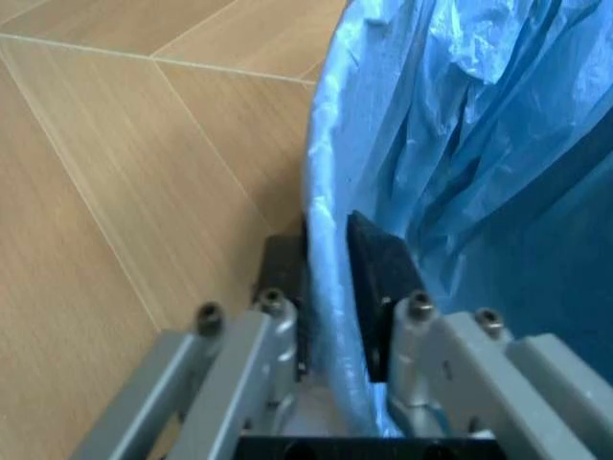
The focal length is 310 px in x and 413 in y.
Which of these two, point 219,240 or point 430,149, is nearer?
point 430,149

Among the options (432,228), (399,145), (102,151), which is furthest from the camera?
(102,151)

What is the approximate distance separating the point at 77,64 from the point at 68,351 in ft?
0.851

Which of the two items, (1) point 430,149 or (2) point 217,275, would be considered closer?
(1) point 430,149

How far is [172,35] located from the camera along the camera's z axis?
40.5cm

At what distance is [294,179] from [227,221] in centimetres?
8.6

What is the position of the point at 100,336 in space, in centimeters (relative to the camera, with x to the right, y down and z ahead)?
(-19.2, 7.5, 28.8)

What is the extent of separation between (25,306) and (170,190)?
15.3 centimetres

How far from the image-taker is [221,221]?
1.109 ft

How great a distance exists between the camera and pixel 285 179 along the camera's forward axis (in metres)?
0.365

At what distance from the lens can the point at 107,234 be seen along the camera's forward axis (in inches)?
12.50

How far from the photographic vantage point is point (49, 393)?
269 mm

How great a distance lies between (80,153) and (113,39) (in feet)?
0.424

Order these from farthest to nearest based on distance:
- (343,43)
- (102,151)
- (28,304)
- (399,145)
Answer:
(102,151)
(28,304)
(399,145)
(343,43)

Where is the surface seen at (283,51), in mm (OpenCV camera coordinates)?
(-29, -183, 422)

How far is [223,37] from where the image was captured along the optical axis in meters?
0.414

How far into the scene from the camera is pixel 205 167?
1.166 ft

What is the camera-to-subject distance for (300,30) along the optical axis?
437 millimetres

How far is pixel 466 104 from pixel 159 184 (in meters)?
0.303

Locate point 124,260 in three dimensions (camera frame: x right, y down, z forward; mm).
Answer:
(-183, 23, 312)

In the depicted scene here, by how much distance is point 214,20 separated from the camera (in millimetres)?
421

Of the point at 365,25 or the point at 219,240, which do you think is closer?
the point at 365,25

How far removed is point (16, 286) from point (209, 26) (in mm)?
313
